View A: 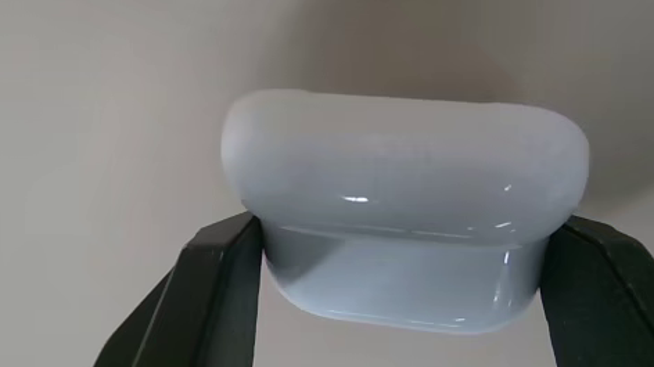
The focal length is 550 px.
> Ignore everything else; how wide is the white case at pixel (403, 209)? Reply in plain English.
Width-wise, the white case at pixel (403, 209) comes in at 4.9 cm.
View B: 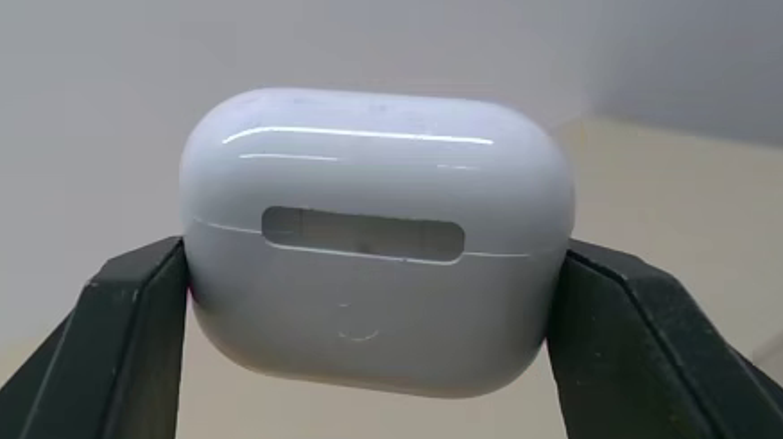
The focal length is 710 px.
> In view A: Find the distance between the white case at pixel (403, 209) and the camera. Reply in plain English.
The white case at pixel (403, 209) sits 8.0 cm from the camera.
